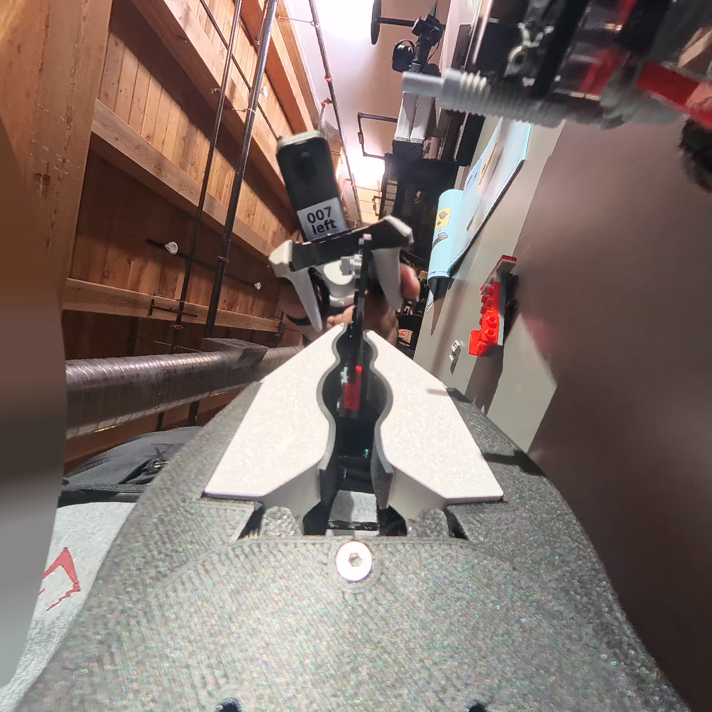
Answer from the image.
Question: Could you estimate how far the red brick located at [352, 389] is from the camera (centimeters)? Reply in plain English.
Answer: The range from the camera to the red brick located at [352, 389] is 13.4 cm.

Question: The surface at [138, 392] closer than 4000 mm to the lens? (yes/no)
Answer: Yes

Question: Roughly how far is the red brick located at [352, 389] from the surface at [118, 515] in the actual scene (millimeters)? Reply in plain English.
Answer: From the red brick located at [352, 389] to the surface at [118, 515] it is 225 mm.

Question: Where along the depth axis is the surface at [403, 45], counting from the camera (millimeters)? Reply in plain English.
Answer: From where the picture was taken, the surface at [403, 45] is about 1096 mm away.

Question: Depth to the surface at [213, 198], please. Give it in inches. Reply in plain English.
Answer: The surface at [213, 198] has a depth from the camera of 129.8 in.

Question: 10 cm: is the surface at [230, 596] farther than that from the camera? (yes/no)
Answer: No

